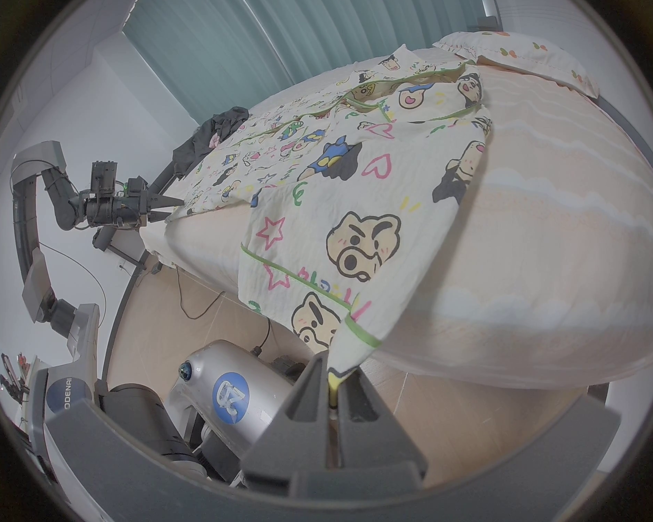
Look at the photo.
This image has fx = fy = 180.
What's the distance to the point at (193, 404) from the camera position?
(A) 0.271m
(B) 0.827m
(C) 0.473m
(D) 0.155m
A
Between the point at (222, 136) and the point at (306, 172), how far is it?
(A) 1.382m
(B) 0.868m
B
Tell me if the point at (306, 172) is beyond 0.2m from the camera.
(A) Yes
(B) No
B
